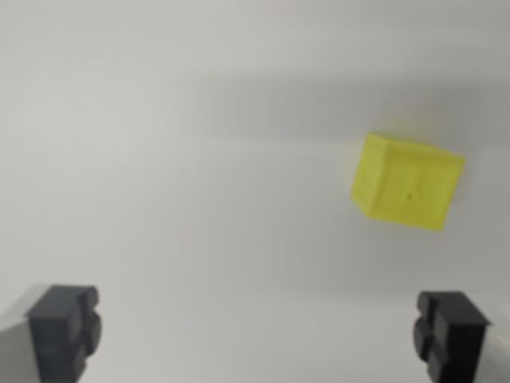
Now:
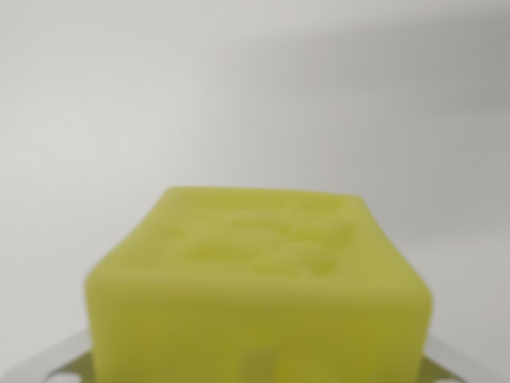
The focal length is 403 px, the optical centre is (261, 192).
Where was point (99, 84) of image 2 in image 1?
[227, 78]
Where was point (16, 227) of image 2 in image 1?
[95, 221]
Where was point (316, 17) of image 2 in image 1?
[479, 45]
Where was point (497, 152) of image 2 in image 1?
out of view
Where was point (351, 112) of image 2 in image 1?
[490, 150]
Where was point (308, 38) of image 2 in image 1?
[466, 66]
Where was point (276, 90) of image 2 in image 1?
[419, 115]
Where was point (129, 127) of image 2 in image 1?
[249, 130]
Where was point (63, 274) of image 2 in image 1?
[136, 281]
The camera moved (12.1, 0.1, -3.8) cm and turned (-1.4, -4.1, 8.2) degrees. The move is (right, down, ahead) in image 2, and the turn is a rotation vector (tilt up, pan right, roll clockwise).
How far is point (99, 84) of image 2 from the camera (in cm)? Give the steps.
Match in image 1: (227, 78)
Lens distortion: small
With the camera's turn undone = (227, 78) rotated by (1.4, 4.1, -8.2) degrees = (239, 72)
Shift in x = 239 - 99 = 140 px
Pixels from centre = 239 - 261 = -22 px
Depth = (focal length * move right - pixels from centre * move ahead) / shift = (403 * 12.1 - (-22) * (-3.8)) / 140 = (4876.3 - 83.6) / 140 = 4792.7 / 140 = 34.2 cm
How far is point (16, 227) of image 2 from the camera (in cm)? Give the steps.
Match in image 1: (95, 221)
Lens distortion: small
With the camera's turn undone = (95, 221) rotated by (1.4, 4.1, -8.2) degrees = (133, 231)
Shift in x = 133 - 16 = 117 px
Pixels from centre = 133 - 261 = -128 px
Depth = (focal length * move right - pixels from centre * move ahead) / shift = (403 * 12.1 - (-128) * (-3.8)) / 117 = (4876.3 - 486.4) / 117 = 4389.9 / 117 = 37.5 cm
